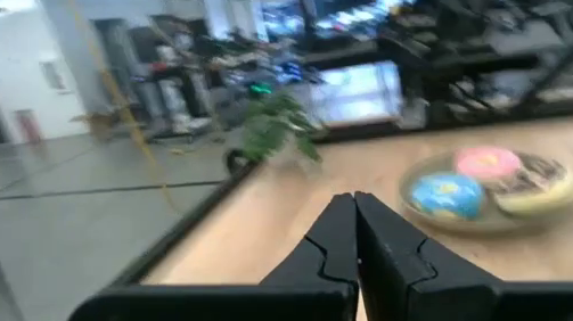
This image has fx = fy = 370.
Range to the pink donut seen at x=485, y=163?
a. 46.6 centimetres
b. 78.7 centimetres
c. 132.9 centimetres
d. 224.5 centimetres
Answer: a
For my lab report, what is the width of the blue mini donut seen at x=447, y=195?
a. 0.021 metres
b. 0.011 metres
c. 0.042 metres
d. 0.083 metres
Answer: d
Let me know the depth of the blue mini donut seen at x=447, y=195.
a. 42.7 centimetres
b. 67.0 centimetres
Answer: a
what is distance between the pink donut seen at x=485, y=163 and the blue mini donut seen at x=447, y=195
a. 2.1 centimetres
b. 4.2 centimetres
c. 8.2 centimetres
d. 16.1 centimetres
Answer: c
